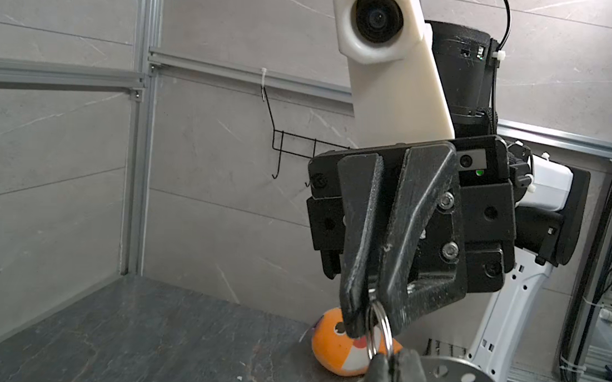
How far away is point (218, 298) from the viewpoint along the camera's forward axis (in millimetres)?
925

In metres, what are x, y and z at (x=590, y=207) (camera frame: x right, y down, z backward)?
(0.563, 0.034, -0.637)

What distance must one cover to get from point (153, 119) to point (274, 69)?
1.038 ft

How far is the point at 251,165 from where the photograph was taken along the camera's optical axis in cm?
90.1

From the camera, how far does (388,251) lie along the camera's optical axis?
11.4 cm

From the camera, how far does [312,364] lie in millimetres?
742

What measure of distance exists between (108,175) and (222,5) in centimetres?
42.3

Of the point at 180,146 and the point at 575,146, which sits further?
the point at 180,146

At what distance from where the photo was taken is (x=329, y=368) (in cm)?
69.6

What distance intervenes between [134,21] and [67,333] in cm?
57.9

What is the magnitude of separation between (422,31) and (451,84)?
8.5cm

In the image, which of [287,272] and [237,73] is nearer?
[237,73]

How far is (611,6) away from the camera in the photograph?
0.56 meters

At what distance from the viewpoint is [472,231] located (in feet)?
0.55

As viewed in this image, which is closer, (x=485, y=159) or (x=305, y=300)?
(x=485, y=159)

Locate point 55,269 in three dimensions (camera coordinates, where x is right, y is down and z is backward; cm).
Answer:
(-46.4, 13.7, -87.2)

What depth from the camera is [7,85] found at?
0.71 metres

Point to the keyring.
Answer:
(377, 327)
